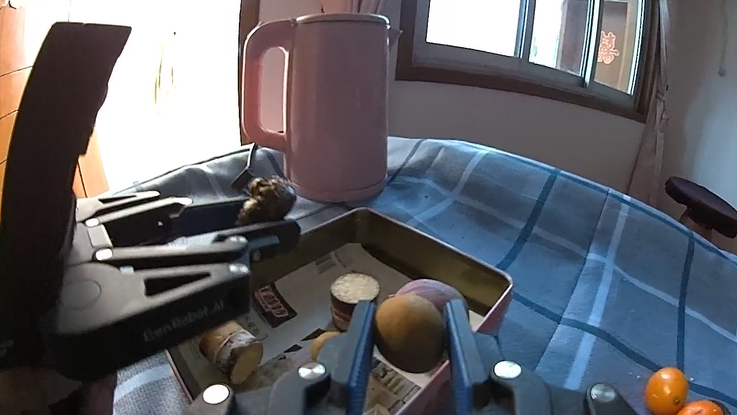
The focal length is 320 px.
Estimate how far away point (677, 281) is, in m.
0.263
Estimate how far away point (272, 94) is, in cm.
95.4
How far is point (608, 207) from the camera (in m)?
0.338
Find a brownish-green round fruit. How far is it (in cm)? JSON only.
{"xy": [409, 324], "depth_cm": 10.4}
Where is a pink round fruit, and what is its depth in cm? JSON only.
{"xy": [438, 289], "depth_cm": 19.1}
